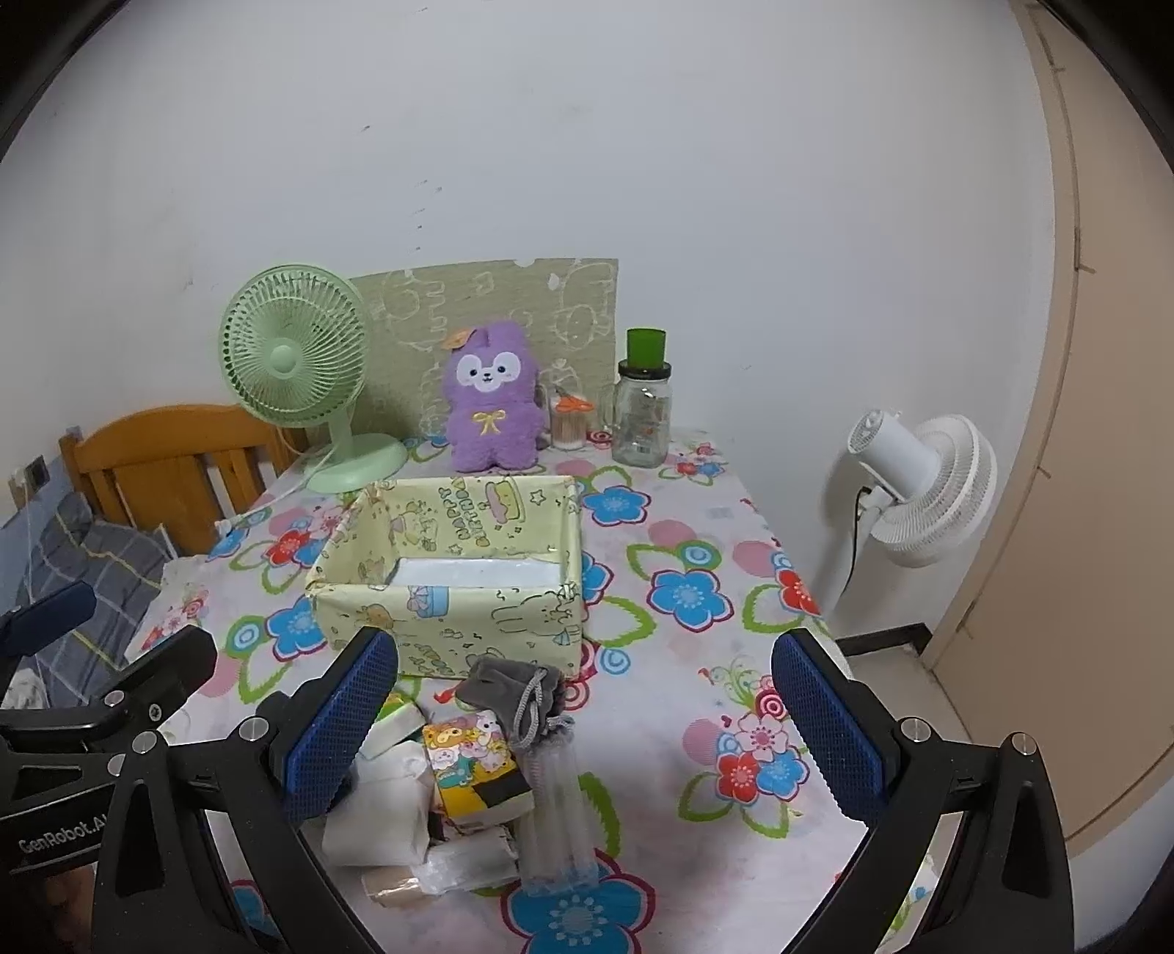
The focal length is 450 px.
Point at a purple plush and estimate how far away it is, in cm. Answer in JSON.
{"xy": [491, 400], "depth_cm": 59.5}
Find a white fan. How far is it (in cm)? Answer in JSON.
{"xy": [924, 492], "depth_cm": 59.2}
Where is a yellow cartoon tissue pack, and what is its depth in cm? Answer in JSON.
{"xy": [473, 764], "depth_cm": 23.0}
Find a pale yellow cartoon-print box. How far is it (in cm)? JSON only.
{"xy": [456, 624], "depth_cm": 28.3}
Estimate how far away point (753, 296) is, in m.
0.640
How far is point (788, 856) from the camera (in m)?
0.195
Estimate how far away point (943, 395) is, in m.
0.726
